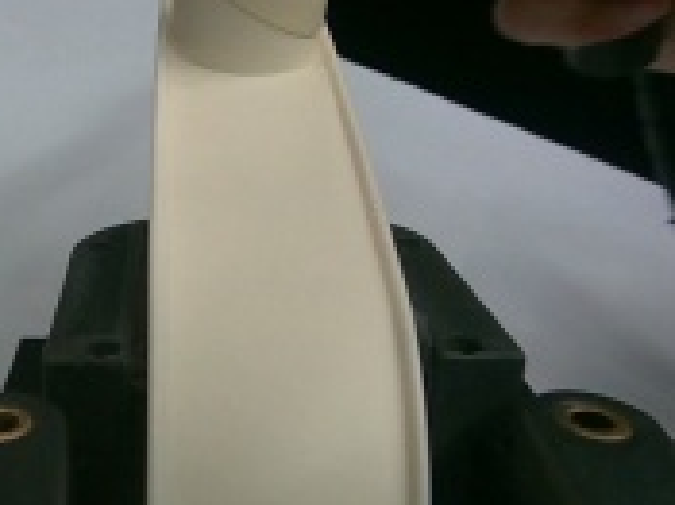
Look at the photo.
### dist pixel (117, 86) to pixel (572, 237) (cm)? Answer in JSON.
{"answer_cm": 25.6}

### Which is nearer to the camera, would you say: pixel (572, 237) or pixel (198, 298)? Answer in JSON.
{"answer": "pixel (198, 298)"}

### Give an estimate of the distance between pixel (599, 229) and pixel (248, 148). In cm, please. Answer in JSON.
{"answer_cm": 41.9}

### How much extra distance from the camera does pixel (102, 1) have compared with pixel (244, 25) (cm)? Answer in JSON.
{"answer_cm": 42.1}

